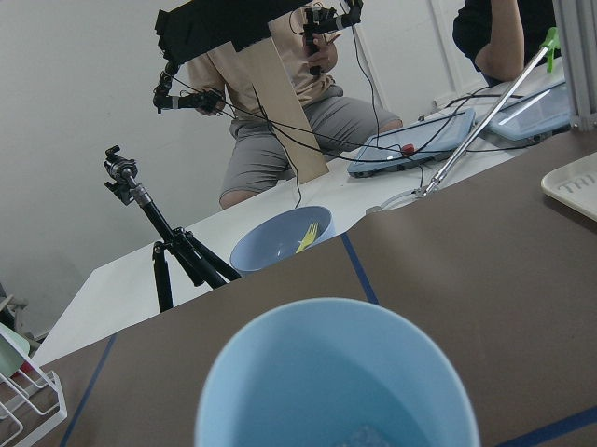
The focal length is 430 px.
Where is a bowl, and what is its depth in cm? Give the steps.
Position in the image: (274, 239)
Edge pixels: (231, 260), (331, 213)
Apparent size = √((331 − 231)² + (260 − 213)²) = 110 px
Physical size ≈ 19.4 cm
Depth = focal length × physical size / apparent size = 430 × 19.4 / 110 = 75.8 cm
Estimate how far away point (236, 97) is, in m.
1.623
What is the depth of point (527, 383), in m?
0.329
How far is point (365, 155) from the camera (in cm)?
112.8
